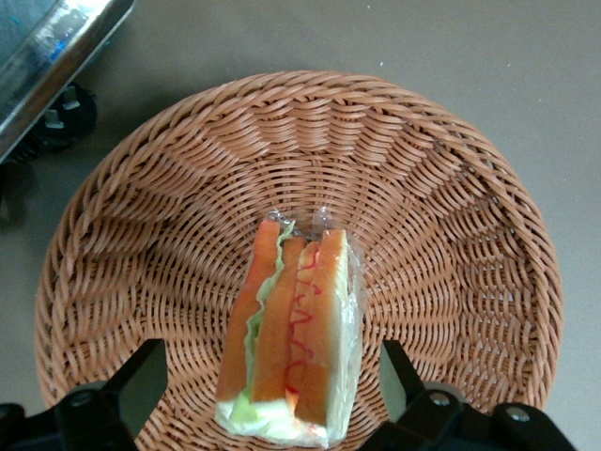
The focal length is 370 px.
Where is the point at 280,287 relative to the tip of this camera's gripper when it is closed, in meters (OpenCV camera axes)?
(0.001, -0.026, 0.007)

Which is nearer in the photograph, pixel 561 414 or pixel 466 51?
pixel 466 51

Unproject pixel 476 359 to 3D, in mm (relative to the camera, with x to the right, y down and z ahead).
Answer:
(116, 86, 241)

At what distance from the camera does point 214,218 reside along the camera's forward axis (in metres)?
0.23

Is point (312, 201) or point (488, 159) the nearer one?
point (488, 159)

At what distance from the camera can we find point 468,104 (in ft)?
0.81

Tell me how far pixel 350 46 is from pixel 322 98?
71 millimetres

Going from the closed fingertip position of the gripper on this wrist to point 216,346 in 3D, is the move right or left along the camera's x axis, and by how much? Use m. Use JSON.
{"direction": "left", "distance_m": 0.045}

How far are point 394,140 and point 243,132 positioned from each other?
86mm

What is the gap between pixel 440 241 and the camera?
24.2 cm

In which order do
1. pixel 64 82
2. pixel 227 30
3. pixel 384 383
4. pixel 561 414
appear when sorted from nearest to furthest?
pixel 384 383 < pixel 64 82 < pixel 227 30 < pixel 561 414

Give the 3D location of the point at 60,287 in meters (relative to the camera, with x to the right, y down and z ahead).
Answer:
(-0.125, 0.029, 0.187)

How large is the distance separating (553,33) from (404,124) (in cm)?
14.7

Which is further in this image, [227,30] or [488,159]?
[227,30]

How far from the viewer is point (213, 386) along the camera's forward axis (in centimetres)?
24.2

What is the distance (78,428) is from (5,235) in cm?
20.1

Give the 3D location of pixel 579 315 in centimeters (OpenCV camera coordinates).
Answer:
(21.2, 6.5, 27.7)

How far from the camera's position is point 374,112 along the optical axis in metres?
0.20

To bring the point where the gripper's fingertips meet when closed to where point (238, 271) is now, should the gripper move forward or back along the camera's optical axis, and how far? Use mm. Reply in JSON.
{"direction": "forward", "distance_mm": 69}

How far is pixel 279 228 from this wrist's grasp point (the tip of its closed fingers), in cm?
7.3

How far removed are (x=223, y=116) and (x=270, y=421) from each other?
0.14 meters

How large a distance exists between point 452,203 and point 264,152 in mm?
120

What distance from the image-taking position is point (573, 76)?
251 millimetres

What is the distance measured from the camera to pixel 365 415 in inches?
10.09

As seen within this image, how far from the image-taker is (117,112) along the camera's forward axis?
0.751ft

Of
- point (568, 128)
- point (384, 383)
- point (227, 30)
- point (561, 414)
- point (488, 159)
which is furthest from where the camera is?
point (561, 414)

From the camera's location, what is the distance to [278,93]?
0.602 feet
